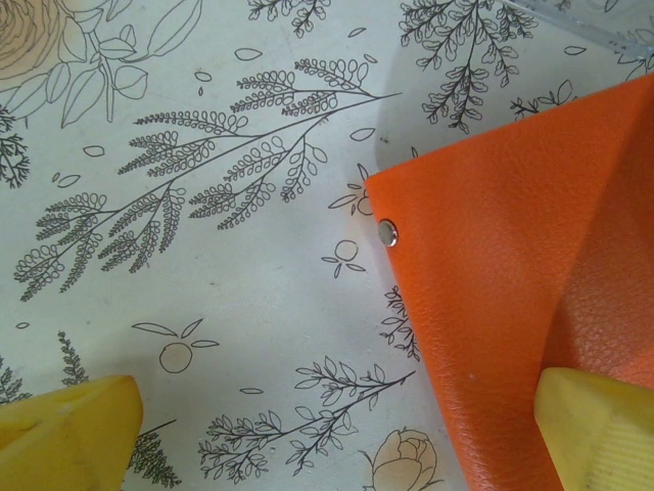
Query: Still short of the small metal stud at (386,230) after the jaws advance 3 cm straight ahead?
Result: no
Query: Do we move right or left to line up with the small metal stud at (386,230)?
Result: right
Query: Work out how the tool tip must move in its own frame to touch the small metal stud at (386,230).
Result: 1.1 cm right, 3.4 cm up, 1.7 cm forward
